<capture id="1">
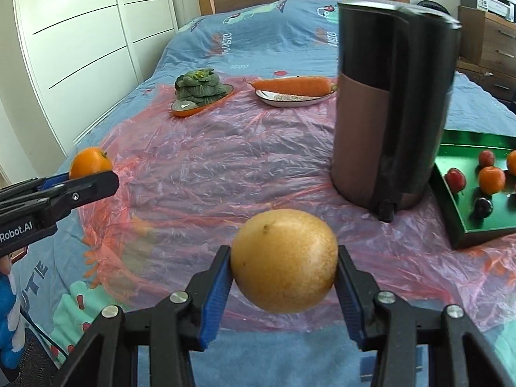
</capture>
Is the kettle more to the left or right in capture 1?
Right.
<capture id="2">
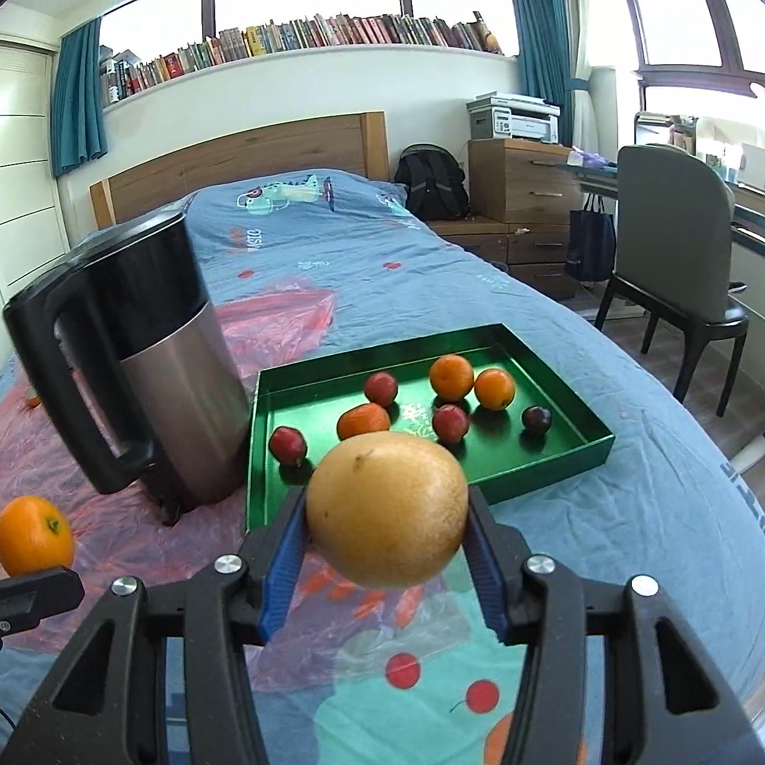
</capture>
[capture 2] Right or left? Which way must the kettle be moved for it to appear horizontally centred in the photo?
Right.
